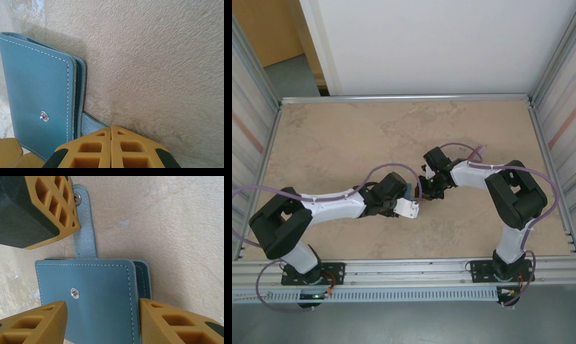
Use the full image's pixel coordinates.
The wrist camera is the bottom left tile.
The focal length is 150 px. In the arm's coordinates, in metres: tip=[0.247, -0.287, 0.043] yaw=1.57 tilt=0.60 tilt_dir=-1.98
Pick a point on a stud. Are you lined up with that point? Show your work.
Stud: at (74, 292)
Where the gripper would land if it went straight down: (106, 301)
Error right in the image ≈ -0.030 m
Error up in the image ≈ -0.004 m
Image right, in the arm's axes = (cos(yaw), sin(yaw)) = (cos(1.57), sin(1.57)) = (0.001, 1.000)
Image up, in the arm's axes = (-sin(yaw), cos(yaw)) = (-1.000, 0.001)
Move = error right · image right + error up · image up = -0.030 · (0.001, 1.000) + (-0.004) · (-1.000, 0.001) = (0.004, -0.030) m
Target = tip + move = (0.247, -0.287) + (0.004, -0.030) = (0.251, -0.317) m
Distance to move = √(0.004² + (-0.030)²) = 0.030 m
Lined up (within 0.02 m)? 0.030 ≥ 0.02, so no
